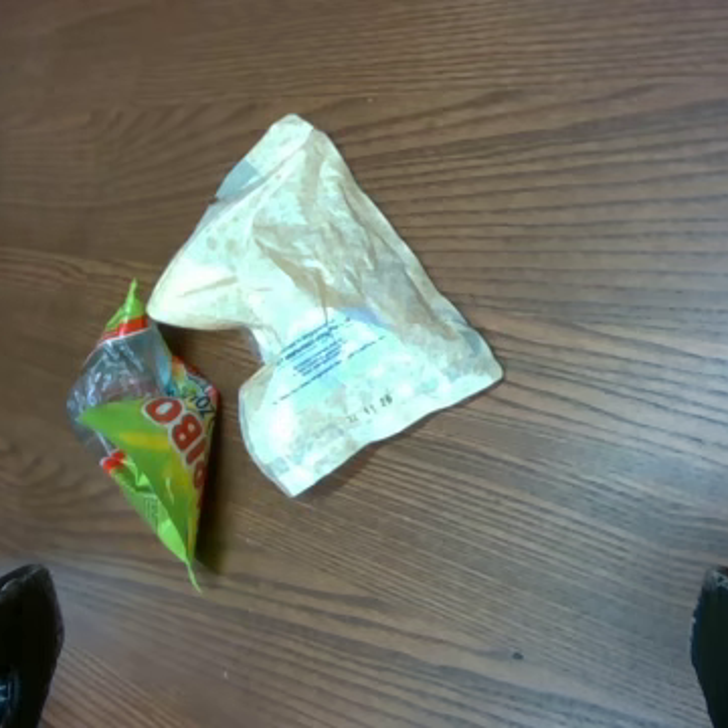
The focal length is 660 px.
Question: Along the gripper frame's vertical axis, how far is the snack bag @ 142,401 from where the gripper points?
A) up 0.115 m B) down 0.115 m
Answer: B

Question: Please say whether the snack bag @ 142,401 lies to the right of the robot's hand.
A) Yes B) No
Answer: B

